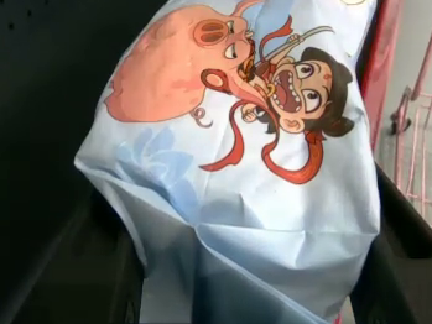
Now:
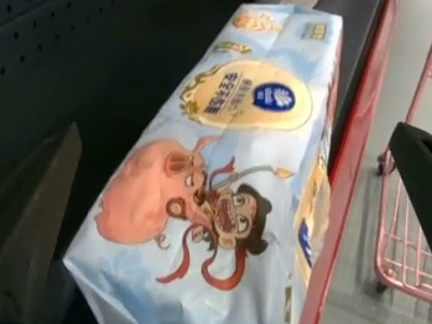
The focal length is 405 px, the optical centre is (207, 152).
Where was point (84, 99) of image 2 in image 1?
[80, 65]
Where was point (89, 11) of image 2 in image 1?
out of view
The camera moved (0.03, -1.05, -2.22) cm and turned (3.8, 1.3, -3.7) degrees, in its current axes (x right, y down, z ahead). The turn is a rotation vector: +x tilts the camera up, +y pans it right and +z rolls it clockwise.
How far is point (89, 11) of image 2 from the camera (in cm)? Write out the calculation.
Same point in image 1: out of view, so can't triangulate
Depth by eye ≈ 43.0 cm
